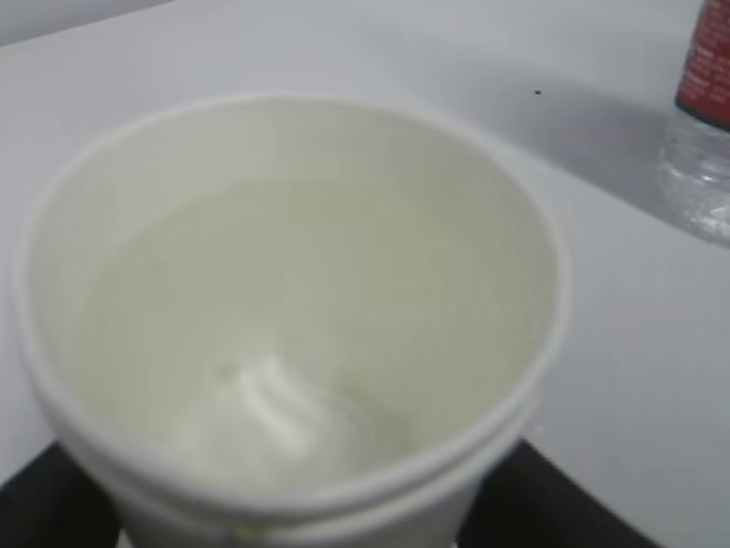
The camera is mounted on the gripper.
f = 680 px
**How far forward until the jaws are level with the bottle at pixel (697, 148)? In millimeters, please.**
96 millimeters

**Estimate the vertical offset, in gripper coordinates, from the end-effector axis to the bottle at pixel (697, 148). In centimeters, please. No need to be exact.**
up: 3 centimeters

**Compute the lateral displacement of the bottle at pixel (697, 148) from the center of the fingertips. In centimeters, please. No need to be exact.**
right: 11 centimeters

